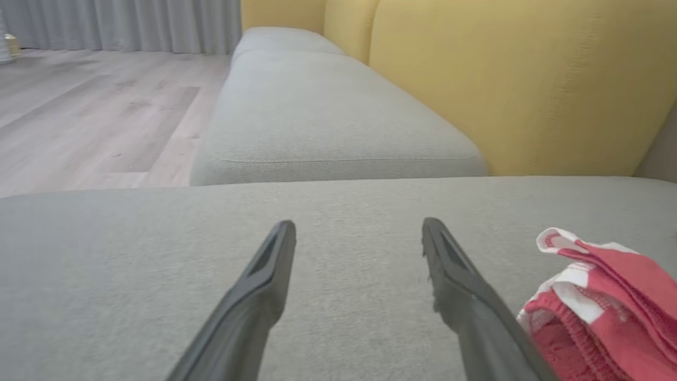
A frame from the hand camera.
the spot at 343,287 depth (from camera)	23.3 cm
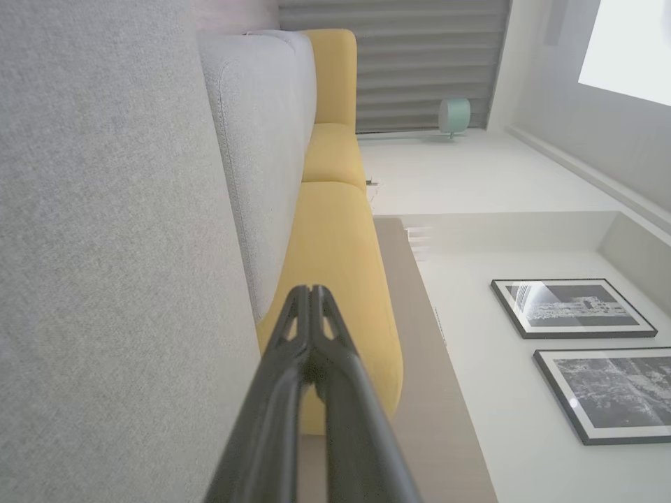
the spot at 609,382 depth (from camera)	137.2 cm
